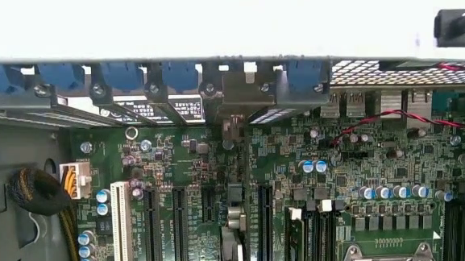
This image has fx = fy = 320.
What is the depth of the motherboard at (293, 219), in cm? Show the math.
Real span ≈ 27.5 cm
Endpoints: (78, 210), (444, 227)
Apparent span = √((444 − 78)² + (227 − 210)²) = 366 px
Depth = focal length × real span ÷ apparent span = 320 × 27.5 ÷ 366 = 24.0 cm
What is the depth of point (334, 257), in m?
0.236
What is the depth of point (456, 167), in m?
0.238
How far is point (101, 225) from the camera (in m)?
0.224
